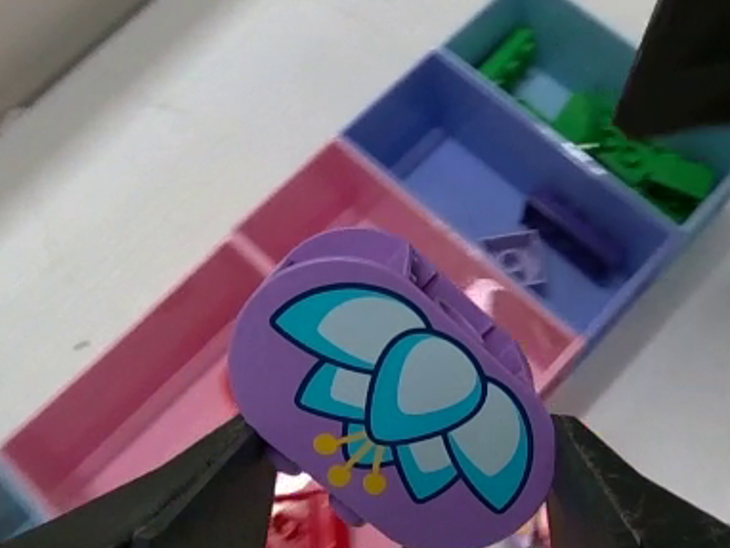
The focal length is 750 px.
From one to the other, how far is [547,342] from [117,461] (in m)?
0.24

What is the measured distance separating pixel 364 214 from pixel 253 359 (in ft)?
1.08

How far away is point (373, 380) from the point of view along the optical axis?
0.13m

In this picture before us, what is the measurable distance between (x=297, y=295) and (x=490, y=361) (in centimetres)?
3.4

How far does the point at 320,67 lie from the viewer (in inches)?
19.97

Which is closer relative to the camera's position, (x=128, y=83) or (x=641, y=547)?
(x=641, y=547)

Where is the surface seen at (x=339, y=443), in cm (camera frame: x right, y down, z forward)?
(-0.4, 3.0, 12.9)

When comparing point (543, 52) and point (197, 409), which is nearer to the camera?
point (197, 409)

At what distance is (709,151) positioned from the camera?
406 millimetres

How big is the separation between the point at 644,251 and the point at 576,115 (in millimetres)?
85

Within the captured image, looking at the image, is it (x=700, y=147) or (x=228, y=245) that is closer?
(x=228, y=245)

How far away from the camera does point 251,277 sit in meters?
0.42

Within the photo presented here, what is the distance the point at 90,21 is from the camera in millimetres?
533

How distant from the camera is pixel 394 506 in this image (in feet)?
0.43

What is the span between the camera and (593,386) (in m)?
0.40

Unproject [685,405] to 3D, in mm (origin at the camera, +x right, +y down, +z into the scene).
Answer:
(176, 72, 392)

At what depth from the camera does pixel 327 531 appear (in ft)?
1.20

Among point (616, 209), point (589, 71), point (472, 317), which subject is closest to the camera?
point (472, 317)

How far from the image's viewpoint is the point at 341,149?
15.75 inches

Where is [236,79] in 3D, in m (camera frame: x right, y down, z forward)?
(-0.082, -0.125, 0.510)

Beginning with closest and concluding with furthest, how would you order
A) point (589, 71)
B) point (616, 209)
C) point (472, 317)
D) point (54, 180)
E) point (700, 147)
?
point (472, 317), point (616, 209), point (700, 147), point (589, 71), point (54, 180)

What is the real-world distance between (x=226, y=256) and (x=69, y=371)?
13.0 cm

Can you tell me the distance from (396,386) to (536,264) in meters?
0.31
